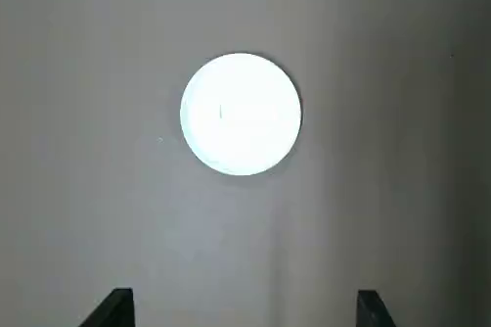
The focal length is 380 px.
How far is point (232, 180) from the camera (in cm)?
61.0
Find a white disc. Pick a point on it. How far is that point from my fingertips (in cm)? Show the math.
Where the fingertips would meet: pixel (247, 296), depth ≈ 15.6 cm
White disc: pixel (241, 104), depth ≈ 58.9 cm
Ahead = object depth - fingertip depth = 58.9 - 15.6 = 43.3 cm
Right of the fingertips ≈ -3.3 cm
Down from the fingertips ≈ -15.7 cm
Total distance = sqrt(ahead^2 + right^2 + down^2) = sqrt(43.3^2 + (-3.3)^2 + (-15.7)^2) = 46.2 cm
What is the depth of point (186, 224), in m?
0.619
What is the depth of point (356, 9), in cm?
57.4
